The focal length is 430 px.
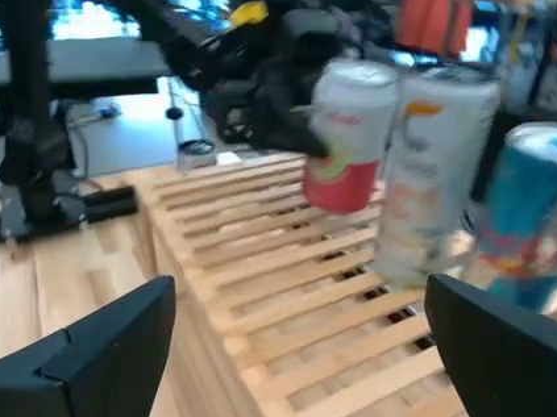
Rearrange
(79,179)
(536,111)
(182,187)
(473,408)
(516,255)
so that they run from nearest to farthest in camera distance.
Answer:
(473,408), (516,255), (182,187), (79,179), (536,111)

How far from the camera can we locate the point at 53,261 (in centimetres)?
60.8

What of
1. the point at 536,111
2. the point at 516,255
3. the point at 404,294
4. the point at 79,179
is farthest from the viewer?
the point at 536,111

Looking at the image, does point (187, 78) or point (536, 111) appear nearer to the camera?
point (187, 78)

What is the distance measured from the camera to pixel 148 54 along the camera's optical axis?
1214mm

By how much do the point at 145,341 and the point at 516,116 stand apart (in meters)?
2.583

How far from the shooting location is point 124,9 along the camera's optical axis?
47.6 cm

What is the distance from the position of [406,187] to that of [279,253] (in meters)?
0.122

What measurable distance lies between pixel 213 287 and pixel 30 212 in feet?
1.560

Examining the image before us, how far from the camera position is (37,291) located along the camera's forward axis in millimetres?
551

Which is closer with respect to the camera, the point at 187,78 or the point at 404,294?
the point at 404,294

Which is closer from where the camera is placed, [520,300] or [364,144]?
[520,300]

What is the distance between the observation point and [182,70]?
1.559 feet

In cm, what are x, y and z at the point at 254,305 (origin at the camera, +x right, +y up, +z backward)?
(-1.8, -7.3, -31.5)

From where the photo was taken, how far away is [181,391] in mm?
427

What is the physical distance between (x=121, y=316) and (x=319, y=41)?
1.206ft

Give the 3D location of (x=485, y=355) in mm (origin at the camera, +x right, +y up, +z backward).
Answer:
(40, -29, -83)

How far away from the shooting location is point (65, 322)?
50.4 centimetres

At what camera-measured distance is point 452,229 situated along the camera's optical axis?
0.992 ft

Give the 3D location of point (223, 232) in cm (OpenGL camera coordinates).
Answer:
(-5.1, -2.2, -38.4)

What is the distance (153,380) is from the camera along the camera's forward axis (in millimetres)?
89

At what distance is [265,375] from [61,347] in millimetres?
204

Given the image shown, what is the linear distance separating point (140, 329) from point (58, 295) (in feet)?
1.777
